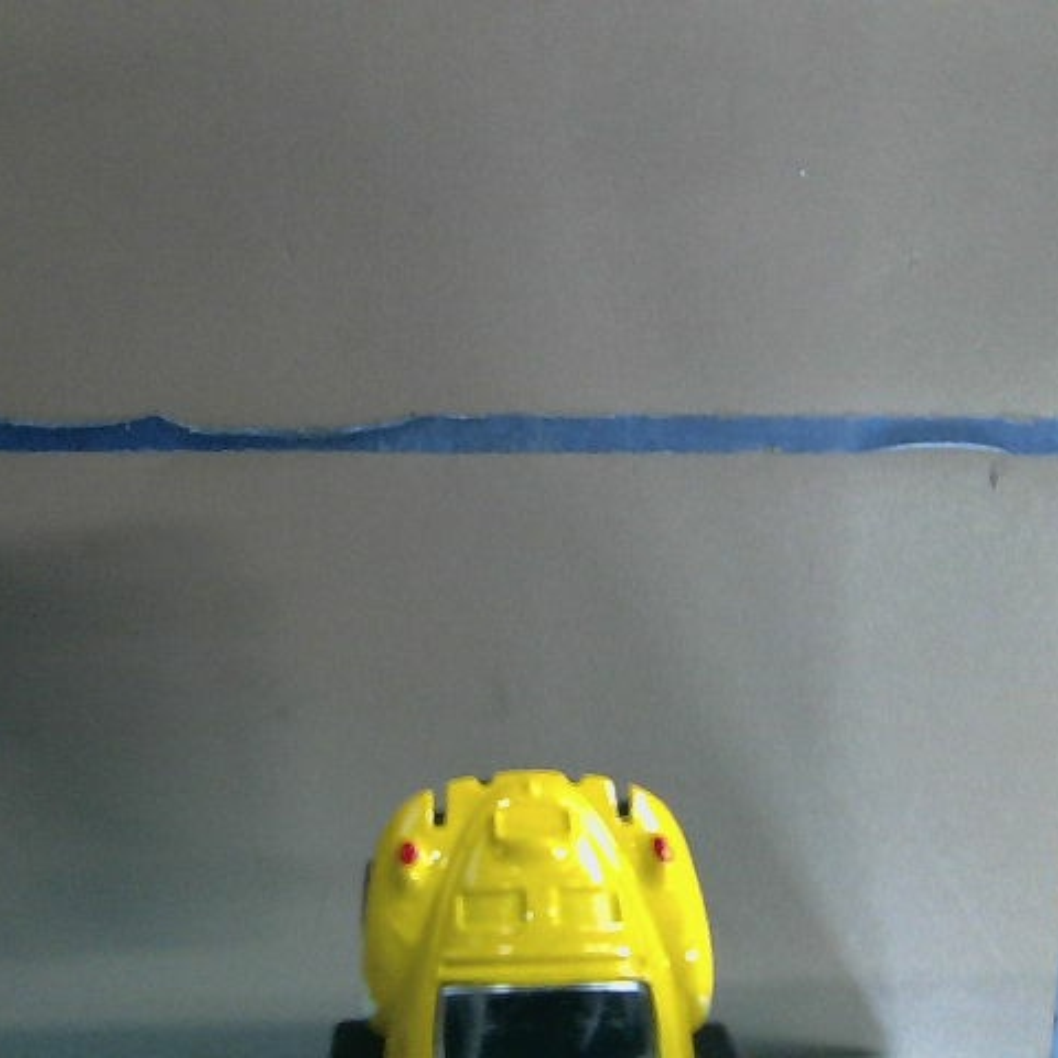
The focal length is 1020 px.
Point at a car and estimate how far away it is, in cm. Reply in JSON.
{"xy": [534, 913], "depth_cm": 13.5}
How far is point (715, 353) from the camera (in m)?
0.26
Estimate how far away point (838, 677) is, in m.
0.27
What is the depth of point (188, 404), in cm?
24.6
